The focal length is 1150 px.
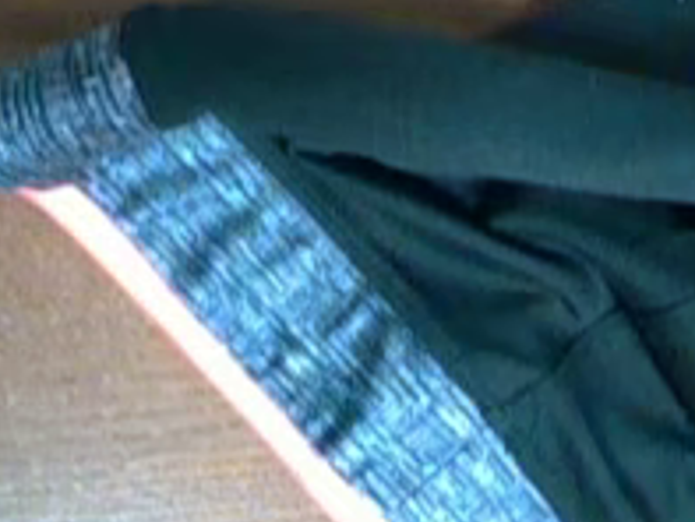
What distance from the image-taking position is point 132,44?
0.218m

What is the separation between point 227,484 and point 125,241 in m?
0.067

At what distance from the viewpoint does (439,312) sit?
0.294 meters

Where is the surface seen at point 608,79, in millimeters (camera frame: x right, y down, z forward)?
(62, -44, 276)

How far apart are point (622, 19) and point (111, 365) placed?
0.569ft

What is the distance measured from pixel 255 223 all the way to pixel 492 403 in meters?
0.075

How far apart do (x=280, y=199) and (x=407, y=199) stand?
35 millimetres

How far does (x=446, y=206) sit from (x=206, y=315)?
0.223ft

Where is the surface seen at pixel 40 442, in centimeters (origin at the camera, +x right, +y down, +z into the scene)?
(-7.3, 4.3, 27.2)

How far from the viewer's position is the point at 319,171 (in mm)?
280

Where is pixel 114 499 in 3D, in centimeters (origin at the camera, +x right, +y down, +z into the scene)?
(-5.6, 5.7, 27.8)

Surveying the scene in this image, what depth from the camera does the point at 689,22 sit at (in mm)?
335

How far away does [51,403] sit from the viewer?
0.897 ft

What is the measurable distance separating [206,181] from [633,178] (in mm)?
103

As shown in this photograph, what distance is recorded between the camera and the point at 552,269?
0.305m

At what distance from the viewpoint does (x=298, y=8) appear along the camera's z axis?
0.982 feet

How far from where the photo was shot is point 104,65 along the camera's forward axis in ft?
0.714

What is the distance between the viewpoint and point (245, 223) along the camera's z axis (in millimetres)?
272
